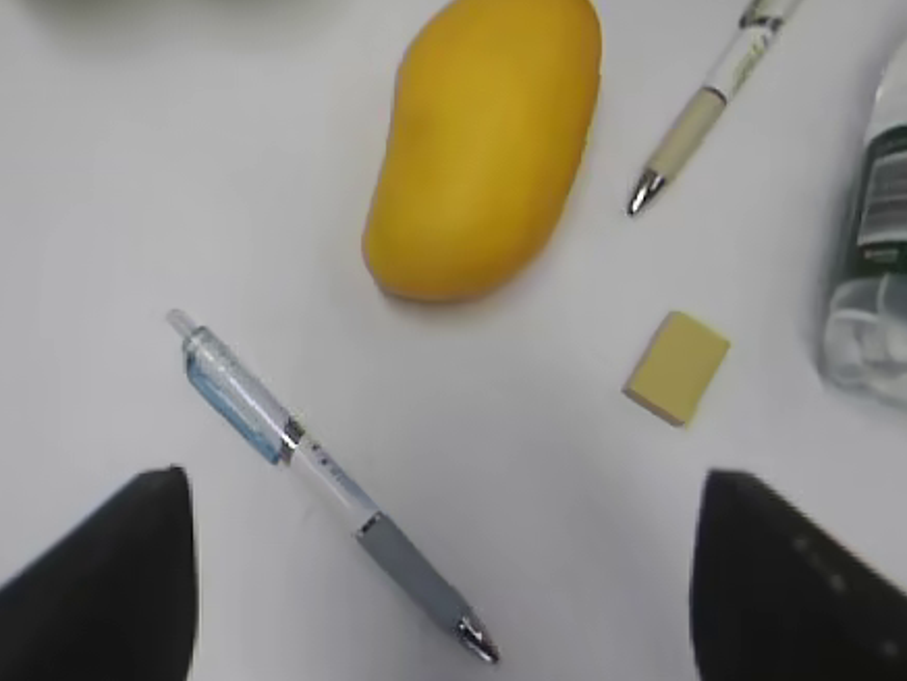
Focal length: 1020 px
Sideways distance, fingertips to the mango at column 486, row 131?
1.6 centimetres to the right
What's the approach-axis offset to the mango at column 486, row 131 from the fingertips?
20.1 centimetres
